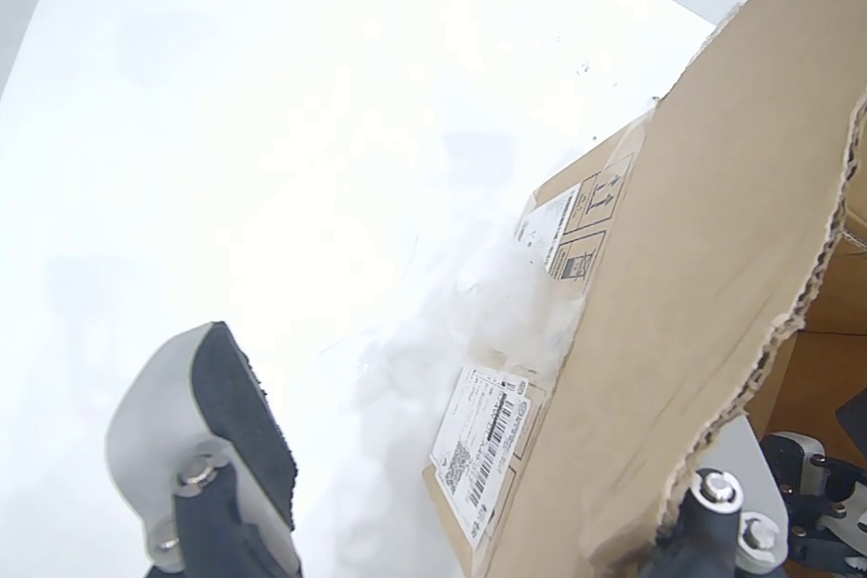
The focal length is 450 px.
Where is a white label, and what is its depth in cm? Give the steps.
Position in the image: (490, 407)
Endpoints: (452, 508), (502, 372)
Apparent span = √((502 - 452)² + (508 - 372)²) = 145 px
Real span ≈ 8.1 cm
Distance from the camera = focal length × real span / apparent span = 450 × 8.1 / 145 = 25.1 cm
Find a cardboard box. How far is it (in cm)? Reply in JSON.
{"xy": [797, 202], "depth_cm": 8.2}
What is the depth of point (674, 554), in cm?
7.4
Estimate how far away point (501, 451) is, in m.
0.210
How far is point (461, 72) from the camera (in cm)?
32.7
